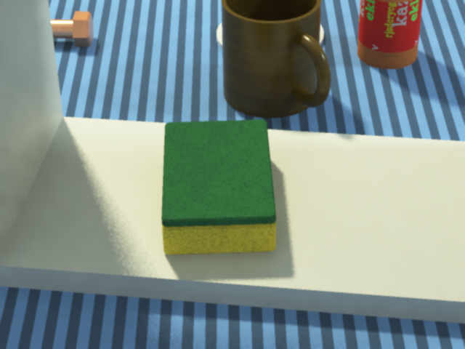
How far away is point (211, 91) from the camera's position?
2.768 feet

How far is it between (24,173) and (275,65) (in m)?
0.20

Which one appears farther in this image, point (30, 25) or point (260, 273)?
point (30, 25)

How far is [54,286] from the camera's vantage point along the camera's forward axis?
2.175 feet

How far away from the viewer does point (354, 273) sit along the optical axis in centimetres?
64.9

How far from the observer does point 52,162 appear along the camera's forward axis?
29.26 inches

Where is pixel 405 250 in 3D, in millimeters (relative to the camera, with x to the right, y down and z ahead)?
(105, 46, 664)

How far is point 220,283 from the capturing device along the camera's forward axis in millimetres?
644

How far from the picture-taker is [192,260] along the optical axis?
660 mm

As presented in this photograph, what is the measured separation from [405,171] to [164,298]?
0.19 m

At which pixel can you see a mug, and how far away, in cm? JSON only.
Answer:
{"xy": [273, 57], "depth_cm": 78.2}

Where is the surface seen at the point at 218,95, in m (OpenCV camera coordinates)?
(-0.011, -0.061, 0.839)

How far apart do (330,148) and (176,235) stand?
151 millimetres

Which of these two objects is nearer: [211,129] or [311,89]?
[211,129]

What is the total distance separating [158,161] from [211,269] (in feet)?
0.38

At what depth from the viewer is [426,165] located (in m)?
0.73

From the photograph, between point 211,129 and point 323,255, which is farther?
point 211,129

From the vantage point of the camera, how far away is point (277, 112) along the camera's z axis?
81.0 centimetres
